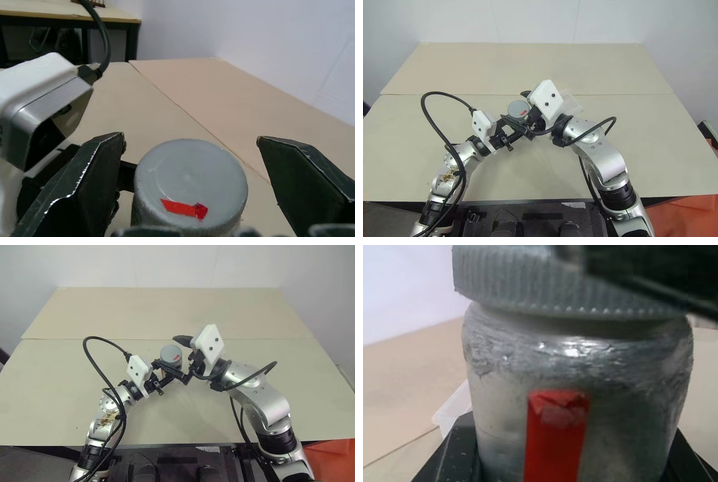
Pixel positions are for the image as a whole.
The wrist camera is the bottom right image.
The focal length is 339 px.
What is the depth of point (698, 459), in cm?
7.1
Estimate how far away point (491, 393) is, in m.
0.061
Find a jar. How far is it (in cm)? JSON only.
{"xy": [575, 448], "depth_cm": 5.7}
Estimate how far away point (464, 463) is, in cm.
6.8
